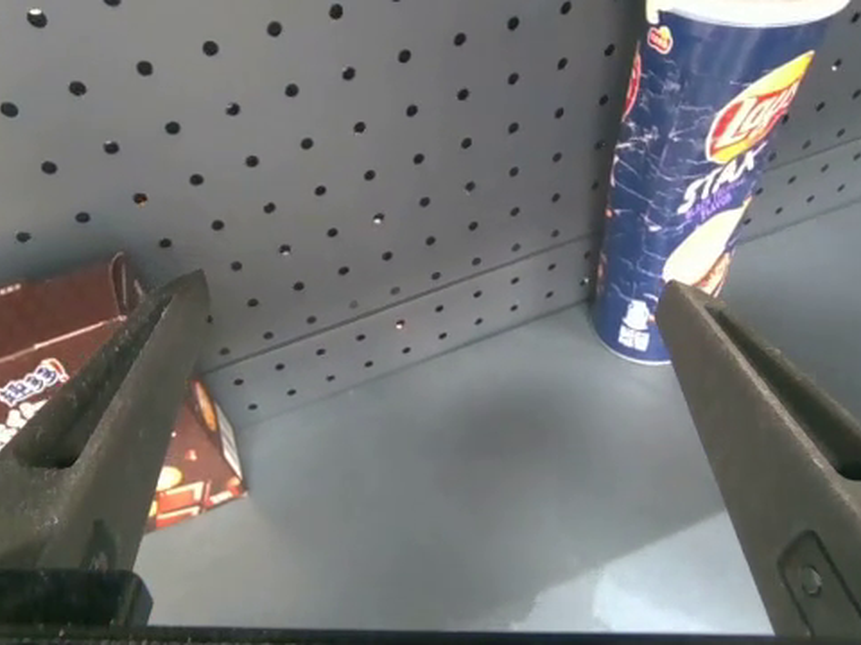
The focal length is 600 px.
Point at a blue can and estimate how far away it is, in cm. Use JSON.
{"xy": [727, 51], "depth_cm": 22.3}
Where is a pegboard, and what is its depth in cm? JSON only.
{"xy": [339, 151], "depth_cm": 24.7}
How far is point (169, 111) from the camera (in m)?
0.21
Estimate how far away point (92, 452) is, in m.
0.08
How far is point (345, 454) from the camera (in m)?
0.33
